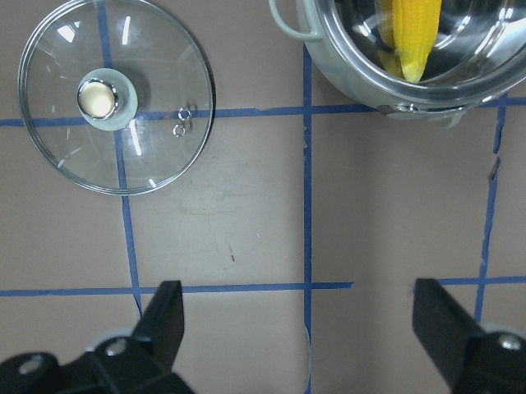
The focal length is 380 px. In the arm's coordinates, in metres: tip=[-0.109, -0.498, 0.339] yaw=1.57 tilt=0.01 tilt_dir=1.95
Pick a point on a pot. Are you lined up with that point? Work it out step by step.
Pot: pixel (477, 57)
Spot straight below the gripper: (282, 172)
Offset right in the image ≈ 0.195 m
Offset up in the image ≈ 0.125 m
Image right, in the arm's axes = (cos(yaw), sin(yaw)) = (cos(1.57), sin(1.57)) = (0.001, 1.000)
Image up, in the arm's axes = (-sin(yaw), cos(yaw)) = (-1.000, 0.001)
Move = offset right * image right + offset up * image up = 0.195 * (0.001, 1.000) + 0.125 * (-1.000, 0.001) = (-0.125, 0.195) m
Target = tip + move = (-0.109, -0.498) + (-0.125, 0.195) = (-0.234, -0.303) m
Length of the move = sqrt((-0.125)^2 + 0.195^2) = 0.232 m
Lined up (within 0.02 m)? 0.232 >= 0.02, so no
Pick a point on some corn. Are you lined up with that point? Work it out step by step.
Corn: pixel (415, 16)
Spot straight below the gripper: (282, 172)
Offset right in the image ≈ 0.125 m
Offset up in the image ≈ 0.160 m
Image right, in the arm's axes = (cos(yaw), sin(yaw)) = (cos(1.57), sin(1.57)) = (0.001, 1.000)
Image up, in the arm's axes = (-sin(yaw), cos(yaw)) = (-1.000, 0.001)
Move = offset right * image right + offset up * image up = 0.125 * (0.001, 1.000) + 0.160 * (-1.000, 0.001) = (-0.160, 0.125) m
Target = tip + move = (-0.109, -0.498) + (-0.160, 0.125) = (-0.269, -0.373) m
Length of the move = sqrt((-0.160)^2 + 0.125^2) = 0.203 m
Lined up (within 0.02 m)? 0.203 >= 0.02, so no
